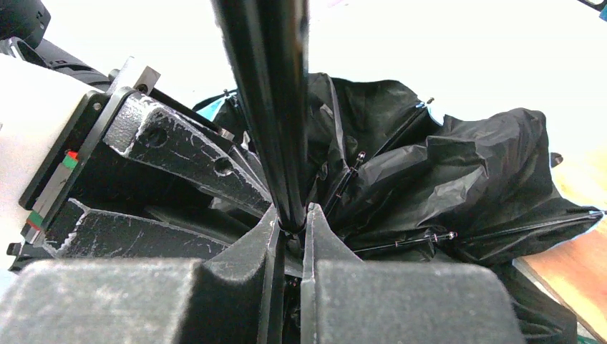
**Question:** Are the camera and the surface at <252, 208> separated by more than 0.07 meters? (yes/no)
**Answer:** yes

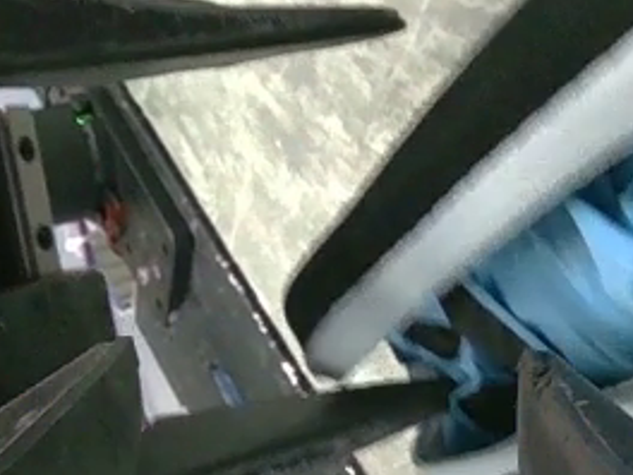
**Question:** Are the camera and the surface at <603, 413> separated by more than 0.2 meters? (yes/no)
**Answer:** no

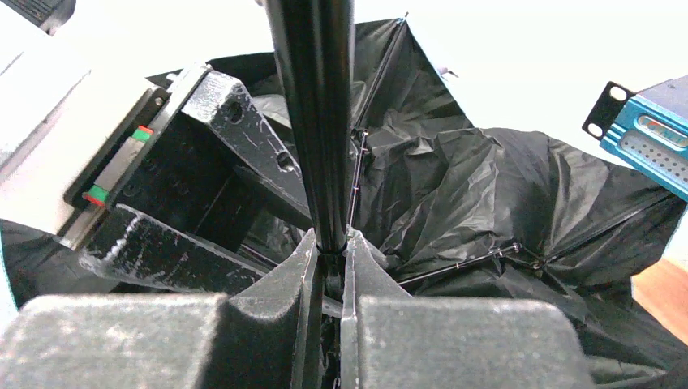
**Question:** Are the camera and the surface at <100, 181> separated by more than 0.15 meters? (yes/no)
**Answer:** no

